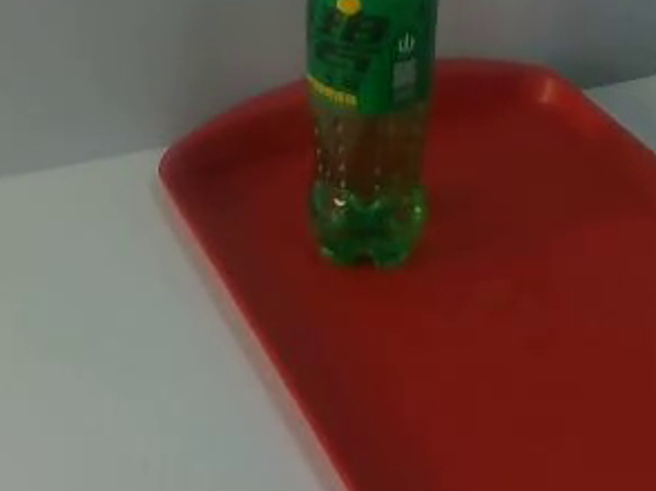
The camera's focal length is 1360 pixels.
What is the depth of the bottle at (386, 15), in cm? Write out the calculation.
Real size ≈ 5.6 cm
Edges: (310, 14), (437, 16)
Size in pixels = √((437 − 310)² + (16 − 14)²) = 127 px
Distance = focal length × real size / size in pixels = 1360 × 5.6 / 127 = 60.0 cm
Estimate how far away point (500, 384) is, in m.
0.613
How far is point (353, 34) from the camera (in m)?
0.597
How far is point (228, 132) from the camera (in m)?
0.761
